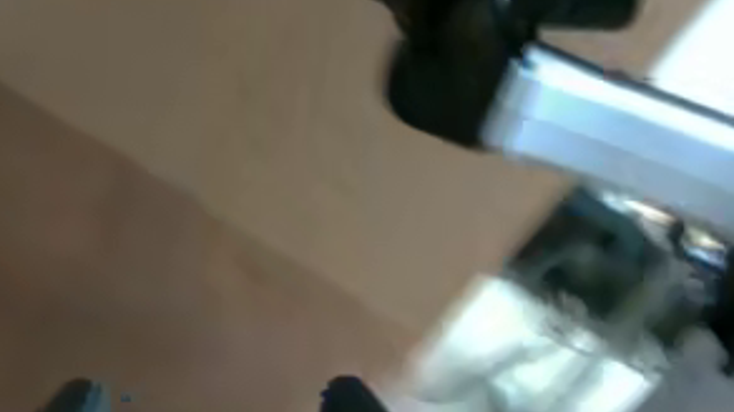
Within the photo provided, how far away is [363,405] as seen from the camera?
8.8 cm

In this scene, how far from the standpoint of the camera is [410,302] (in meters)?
1.144

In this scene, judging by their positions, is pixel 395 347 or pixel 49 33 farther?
pixel 395 347

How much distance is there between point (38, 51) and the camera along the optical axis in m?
1.002

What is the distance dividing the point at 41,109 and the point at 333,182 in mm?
403

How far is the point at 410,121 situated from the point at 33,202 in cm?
57.0

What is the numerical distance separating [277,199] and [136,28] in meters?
0.290

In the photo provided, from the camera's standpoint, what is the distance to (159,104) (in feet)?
3.383

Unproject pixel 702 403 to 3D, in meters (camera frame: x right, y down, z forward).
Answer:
(0.185, 0.110, 0.518)

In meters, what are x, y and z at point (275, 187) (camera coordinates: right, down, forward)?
(-0.123, -0.025, 1.080)

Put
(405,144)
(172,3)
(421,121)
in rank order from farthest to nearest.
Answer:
(405,144)
(172,3)
(421,121)

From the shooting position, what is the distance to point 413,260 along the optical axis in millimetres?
1120

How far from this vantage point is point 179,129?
1046 mm

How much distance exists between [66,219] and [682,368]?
0.627m

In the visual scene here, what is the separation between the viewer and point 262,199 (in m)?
1.087

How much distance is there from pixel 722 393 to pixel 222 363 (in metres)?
0.491

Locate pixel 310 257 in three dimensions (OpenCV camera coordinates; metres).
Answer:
(-0.080, 0.068, 1.121)

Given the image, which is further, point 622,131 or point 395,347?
point 395,347

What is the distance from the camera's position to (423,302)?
45.05 inches

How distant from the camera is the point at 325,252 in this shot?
1116 millimetres

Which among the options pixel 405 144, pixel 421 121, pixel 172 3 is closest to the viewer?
pixel 421 121

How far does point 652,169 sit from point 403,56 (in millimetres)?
145
